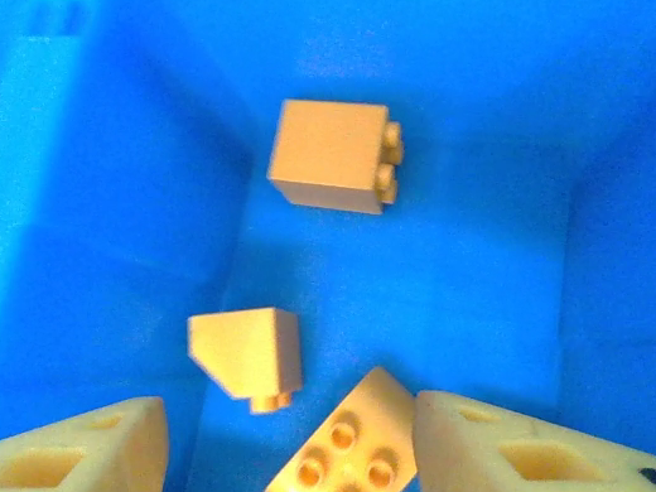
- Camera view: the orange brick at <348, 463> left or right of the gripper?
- Hmm, right.
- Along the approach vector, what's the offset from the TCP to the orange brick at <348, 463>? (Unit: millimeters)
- Close to 42mm.
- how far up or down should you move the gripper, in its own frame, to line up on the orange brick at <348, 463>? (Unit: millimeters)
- The gripper should go 64mm down.
